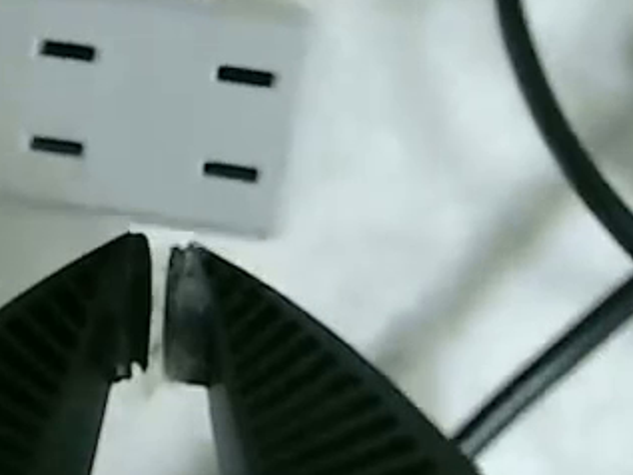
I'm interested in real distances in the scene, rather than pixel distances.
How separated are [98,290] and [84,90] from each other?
1.09 inches

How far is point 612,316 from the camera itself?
0.411ft

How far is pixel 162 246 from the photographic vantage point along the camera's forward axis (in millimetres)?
126

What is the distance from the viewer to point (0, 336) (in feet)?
0.344

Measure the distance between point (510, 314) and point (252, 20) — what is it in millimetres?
61

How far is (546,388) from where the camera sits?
12.8 centimetres

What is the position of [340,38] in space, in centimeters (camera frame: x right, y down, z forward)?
(0.3, -2.7, 12.0)

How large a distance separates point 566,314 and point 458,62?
4.1 centimetres

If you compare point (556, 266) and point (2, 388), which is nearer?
point (2, 388)

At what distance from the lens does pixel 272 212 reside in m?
0.108

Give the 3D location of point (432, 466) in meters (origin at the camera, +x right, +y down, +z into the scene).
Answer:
(0.011, 0.022, 0.094)

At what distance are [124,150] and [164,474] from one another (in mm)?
57

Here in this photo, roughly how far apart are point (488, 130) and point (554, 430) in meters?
0.048

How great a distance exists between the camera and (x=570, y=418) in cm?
14.4

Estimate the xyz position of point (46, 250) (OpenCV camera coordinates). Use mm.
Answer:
(-38, 2, 124)

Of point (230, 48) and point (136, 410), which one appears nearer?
point (230, 48)

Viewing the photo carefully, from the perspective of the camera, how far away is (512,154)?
0.129m

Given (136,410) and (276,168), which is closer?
(276,168)

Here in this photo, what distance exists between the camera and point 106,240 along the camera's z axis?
0.125 metres

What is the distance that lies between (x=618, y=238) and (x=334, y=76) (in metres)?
0.042

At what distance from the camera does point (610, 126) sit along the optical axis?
0.129 m
